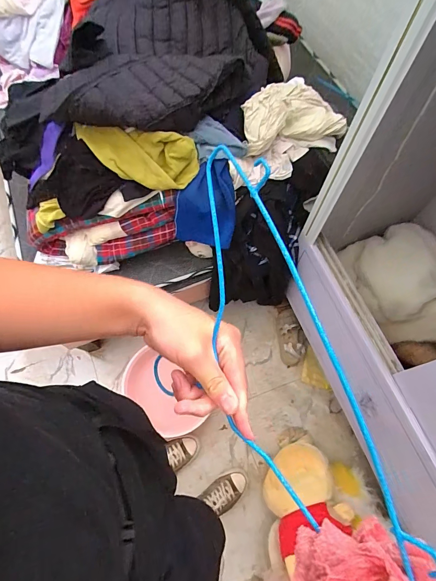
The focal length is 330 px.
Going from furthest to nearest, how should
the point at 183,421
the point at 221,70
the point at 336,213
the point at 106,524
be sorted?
the point at 183,421, the point at 336,213, the point at 221,70, the point at 106,524

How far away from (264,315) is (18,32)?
156.9 cm

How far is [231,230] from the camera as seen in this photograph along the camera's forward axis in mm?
1020

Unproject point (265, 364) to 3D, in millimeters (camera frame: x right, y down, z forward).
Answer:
(204, 317, 1421)

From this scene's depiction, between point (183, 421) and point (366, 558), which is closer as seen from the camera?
point (366, 558)

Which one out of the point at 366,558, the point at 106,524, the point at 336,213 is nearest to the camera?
the point at 366,558

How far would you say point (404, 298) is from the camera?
1.109 metres

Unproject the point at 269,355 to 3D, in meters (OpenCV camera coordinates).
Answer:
(0.221, 0.277, 1.430)

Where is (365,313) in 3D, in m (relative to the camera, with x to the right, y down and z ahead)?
(0.430, 0.068, 0.974)

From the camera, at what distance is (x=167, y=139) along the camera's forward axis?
88.0 centimetres

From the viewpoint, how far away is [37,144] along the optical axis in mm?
957

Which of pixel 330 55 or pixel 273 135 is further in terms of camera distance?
pixel 330 55

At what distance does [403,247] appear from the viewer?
1115mm

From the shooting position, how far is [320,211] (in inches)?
37.32

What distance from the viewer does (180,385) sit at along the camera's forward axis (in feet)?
1.113

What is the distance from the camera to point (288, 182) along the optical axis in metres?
1.063

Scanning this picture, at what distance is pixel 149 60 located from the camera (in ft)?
2.794

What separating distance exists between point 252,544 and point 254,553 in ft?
0.082

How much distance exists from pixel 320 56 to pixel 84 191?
1.331m

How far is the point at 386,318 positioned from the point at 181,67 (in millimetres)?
1000

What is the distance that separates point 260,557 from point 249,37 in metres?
1.693

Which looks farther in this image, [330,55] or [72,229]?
[330,55]

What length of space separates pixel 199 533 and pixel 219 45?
1.263 metres
